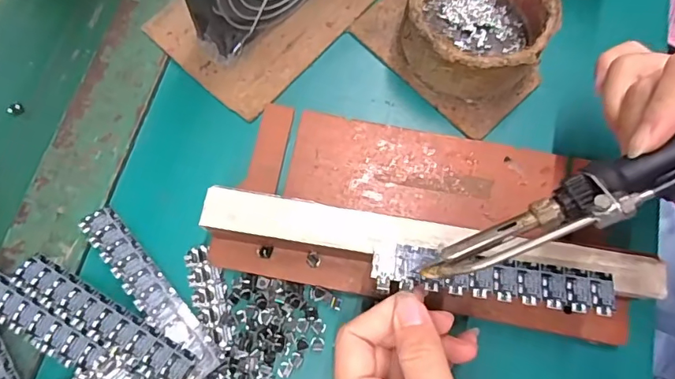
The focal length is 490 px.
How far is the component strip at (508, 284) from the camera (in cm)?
22.3
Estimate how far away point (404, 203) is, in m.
0.236
